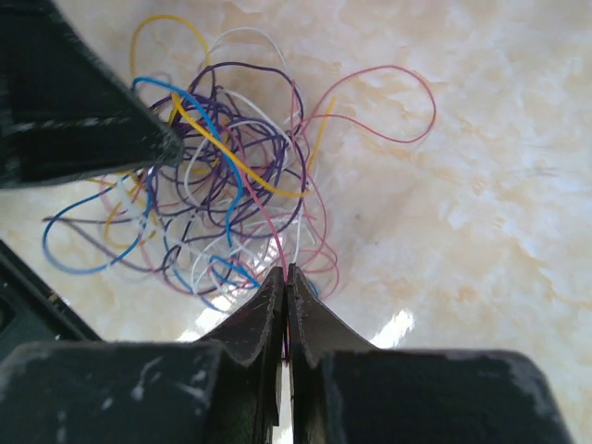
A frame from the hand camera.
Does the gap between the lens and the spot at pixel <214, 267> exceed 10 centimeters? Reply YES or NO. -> YES
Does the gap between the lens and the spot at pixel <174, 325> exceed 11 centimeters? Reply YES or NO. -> YES
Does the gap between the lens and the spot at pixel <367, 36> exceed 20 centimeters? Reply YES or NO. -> YES
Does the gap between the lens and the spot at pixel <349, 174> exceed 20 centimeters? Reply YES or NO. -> YES
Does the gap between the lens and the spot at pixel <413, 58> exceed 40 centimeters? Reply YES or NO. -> NO
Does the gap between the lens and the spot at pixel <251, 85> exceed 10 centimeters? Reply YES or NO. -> YES
